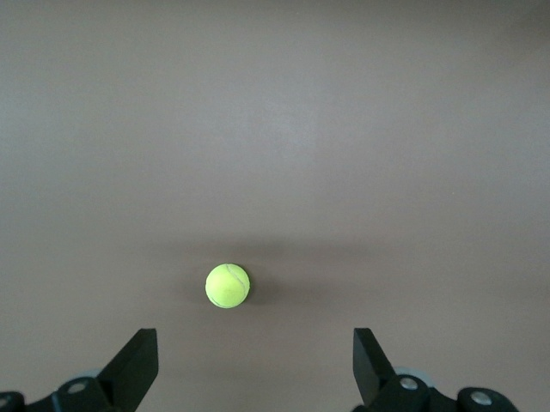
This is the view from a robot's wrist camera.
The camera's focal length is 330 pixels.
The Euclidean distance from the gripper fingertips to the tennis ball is 35.3 centimetres.
